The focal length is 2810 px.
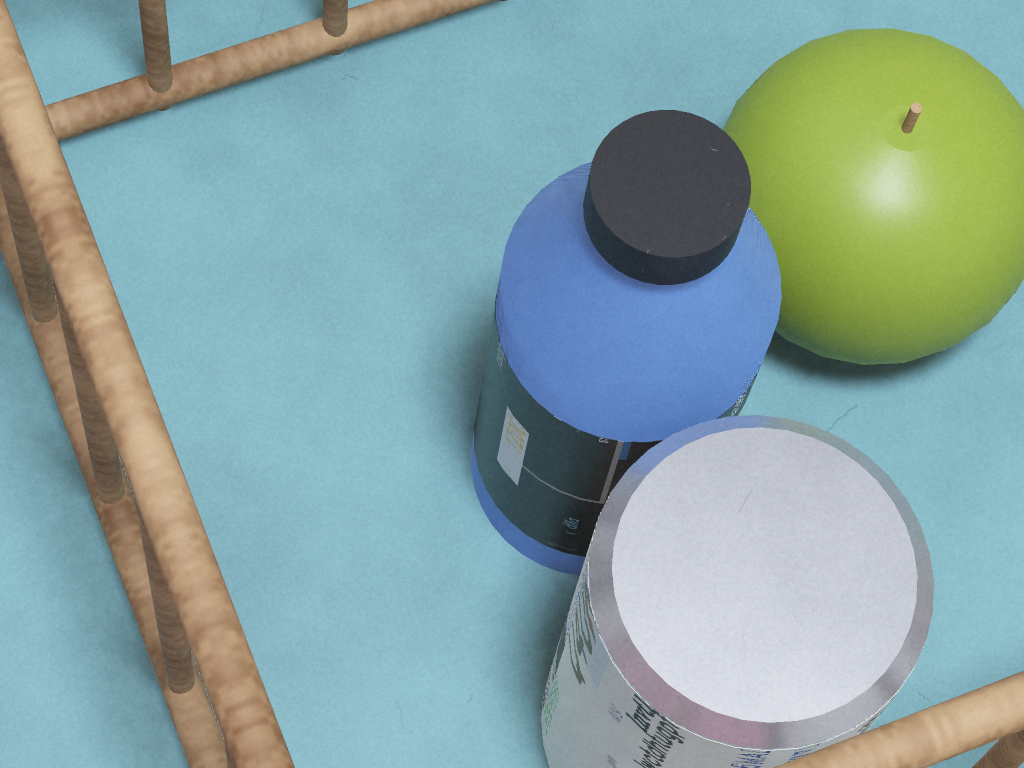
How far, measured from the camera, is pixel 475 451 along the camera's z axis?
646mm

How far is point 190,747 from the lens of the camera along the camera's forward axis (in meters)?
0.624

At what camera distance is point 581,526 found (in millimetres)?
621

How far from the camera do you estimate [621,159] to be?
519 millimetres

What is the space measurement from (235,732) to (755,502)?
4.84 inches

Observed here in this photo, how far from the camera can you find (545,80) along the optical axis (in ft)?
2.295

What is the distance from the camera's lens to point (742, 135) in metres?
0.638

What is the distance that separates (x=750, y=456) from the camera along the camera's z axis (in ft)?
1.763

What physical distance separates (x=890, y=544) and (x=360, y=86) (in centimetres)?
22.2

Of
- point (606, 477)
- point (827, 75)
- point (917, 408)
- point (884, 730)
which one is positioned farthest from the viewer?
point (917, 408)

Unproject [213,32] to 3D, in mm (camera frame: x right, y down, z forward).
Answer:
(-74, -87, 698)

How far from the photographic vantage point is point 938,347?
64.5 centimetres

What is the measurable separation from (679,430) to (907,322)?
8.8 centimetres

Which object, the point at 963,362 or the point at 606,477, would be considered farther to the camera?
the point at 963,362

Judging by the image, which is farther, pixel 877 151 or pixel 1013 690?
pixel 877 151

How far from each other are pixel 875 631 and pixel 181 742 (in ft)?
0.580

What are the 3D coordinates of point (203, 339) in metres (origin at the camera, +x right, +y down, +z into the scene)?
(-0.073, -0.011, 0.669)
